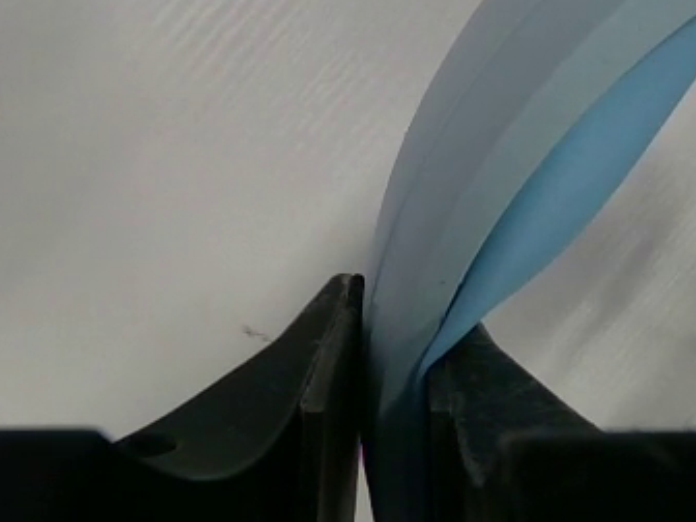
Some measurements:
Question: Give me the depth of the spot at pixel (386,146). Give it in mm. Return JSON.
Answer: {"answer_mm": 271}

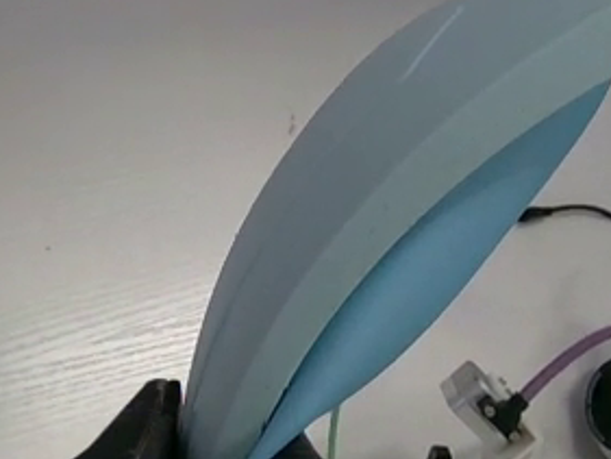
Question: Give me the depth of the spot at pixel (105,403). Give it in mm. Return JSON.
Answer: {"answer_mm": 512}

